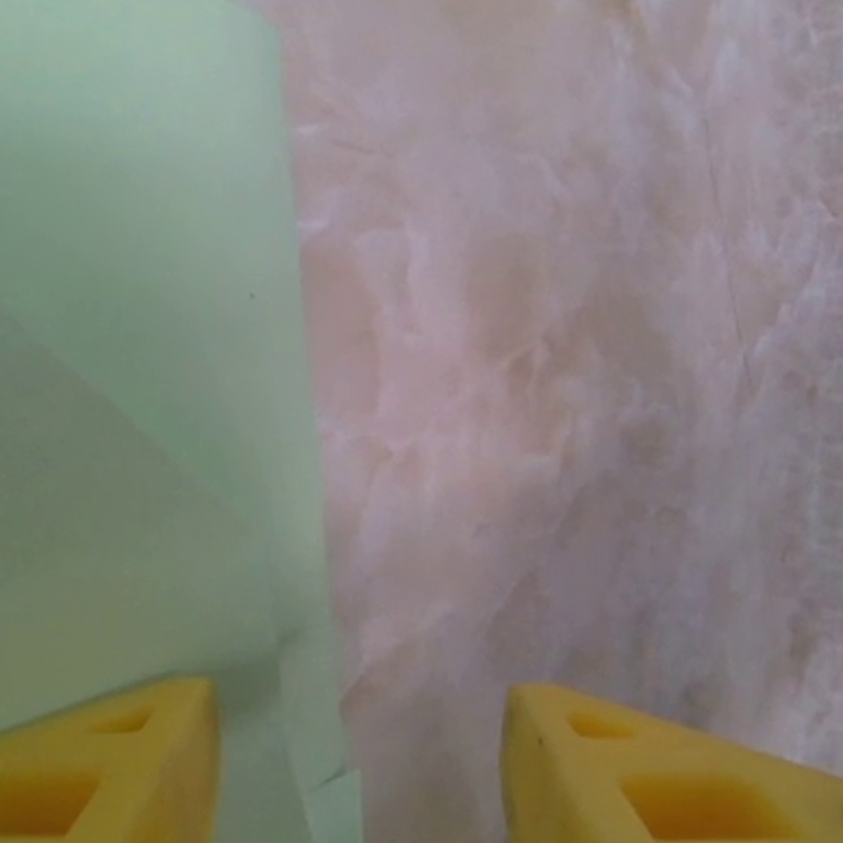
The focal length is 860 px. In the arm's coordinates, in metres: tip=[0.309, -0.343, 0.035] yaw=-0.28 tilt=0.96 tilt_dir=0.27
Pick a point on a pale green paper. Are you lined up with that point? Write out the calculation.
Pale green paper: pixel (1, 383)
Where the gripper would land if it went straight down: (261, 691)
Error right in the picture ≈ -0.033 m
Error up in the picture ≈ 0.037 m
Picture right, in the arm's axes = (cos(yaw), sin(yaw)) = (cos(-0.28), sin(-0.28)) = (0.961, -0.276)
Picture up, in the arm's axes = (-sin(yaw), cos(yaw)) = (0.276, 0.961)
Move = error right · picture right + error up · picture up = -0.033 · (0.961, -0.276) + 0.037 · (0.276, 0.961) = (-0.022, 0.045) m
New position = tip + move = (0.309, -0.343) + (-0.022, 0.045) = (0.287, -0.298) m
Distance to move = √((-0.022)² + 0.045²) = 0.050 m
Lined up (within 0.02 m)? 0.050 ≥ 0.02, so no
